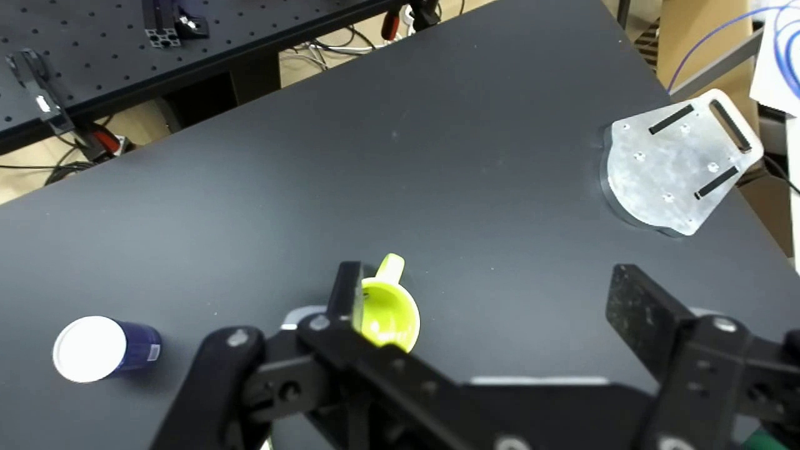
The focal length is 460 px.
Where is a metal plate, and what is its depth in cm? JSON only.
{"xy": [675, 163], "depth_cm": 66.1}
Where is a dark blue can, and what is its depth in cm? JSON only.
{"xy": [107, 349], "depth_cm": 37.6}
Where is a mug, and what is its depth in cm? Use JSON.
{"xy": [400, 315], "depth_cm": 49.3}
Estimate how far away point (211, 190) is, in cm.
53.0
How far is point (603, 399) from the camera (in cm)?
9.2
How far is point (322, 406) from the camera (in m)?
0.117
